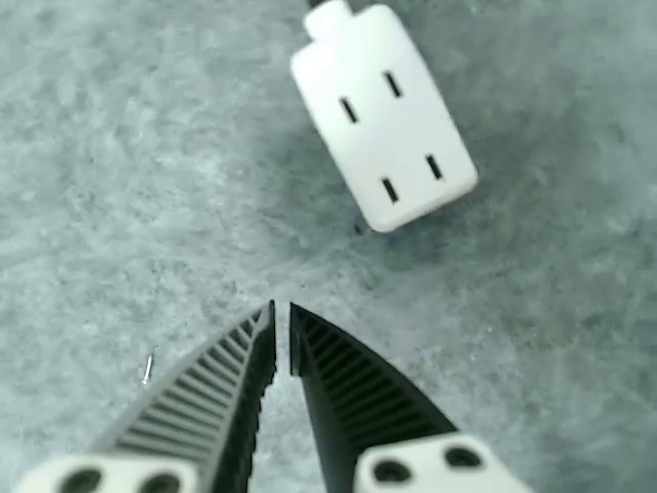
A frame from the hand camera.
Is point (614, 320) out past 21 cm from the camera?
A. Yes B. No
B
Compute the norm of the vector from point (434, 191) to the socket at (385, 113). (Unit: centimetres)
2.2 cm
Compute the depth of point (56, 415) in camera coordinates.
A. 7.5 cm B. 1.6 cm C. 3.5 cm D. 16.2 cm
D
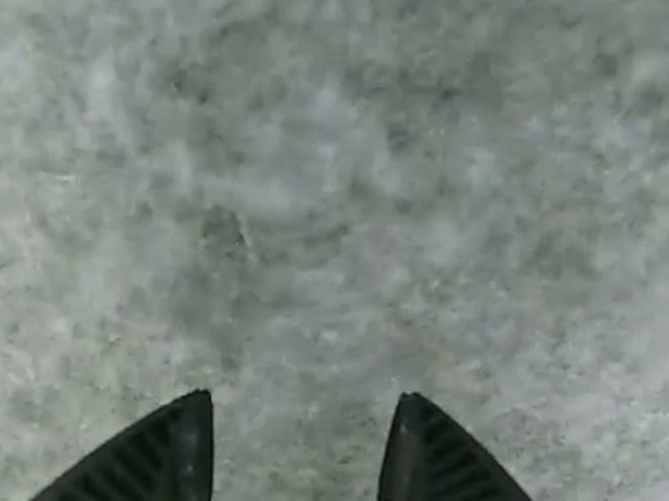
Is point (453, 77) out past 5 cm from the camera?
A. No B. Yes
B
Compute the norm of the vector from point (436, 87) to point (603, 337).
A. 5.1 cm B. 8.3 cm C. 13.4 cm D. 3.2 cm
A
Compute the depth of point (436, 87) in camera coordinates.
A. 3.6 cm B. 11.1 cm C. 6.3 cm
B
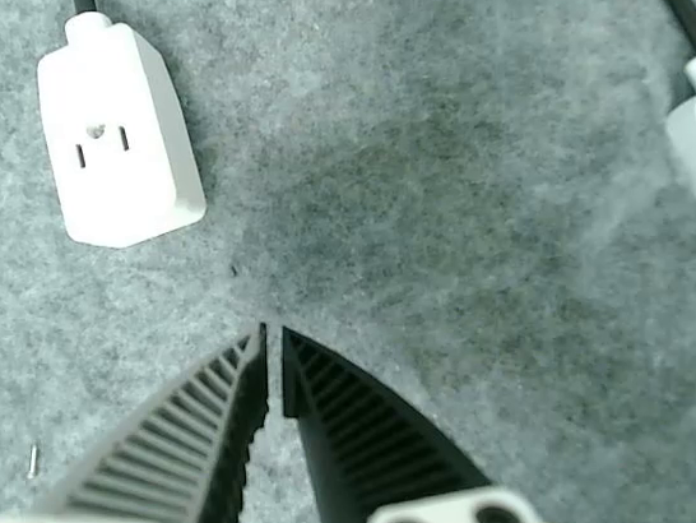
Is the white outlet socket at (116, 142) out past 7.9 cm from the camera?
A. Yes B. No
A
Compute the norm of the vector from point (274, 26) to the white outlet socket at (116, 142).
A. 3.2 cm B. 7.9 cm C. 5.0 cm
C
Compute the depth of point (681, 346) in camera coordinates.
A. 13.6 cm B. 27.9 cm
A
